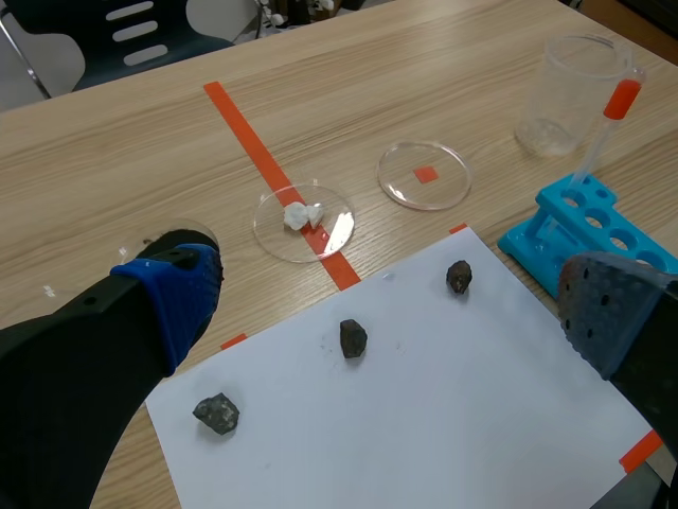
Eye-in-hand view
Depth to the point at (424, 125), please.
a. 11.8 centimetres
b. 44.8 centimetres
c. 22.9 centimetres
b

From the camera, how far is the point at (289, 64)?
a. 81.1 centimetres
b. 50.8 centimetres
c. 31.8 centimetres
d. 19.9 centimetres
b

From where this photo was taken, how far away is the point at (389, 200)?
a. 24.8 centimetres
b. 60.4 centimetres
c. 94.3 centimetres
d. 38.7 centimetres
d

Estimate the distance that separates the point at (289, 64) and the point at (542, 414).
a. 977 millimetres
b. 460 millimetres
b

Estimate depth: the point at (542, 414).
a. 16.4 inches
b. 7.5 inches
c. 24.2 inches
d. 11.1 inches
d

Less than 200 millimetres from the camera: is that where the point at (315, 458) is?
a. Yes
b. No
b

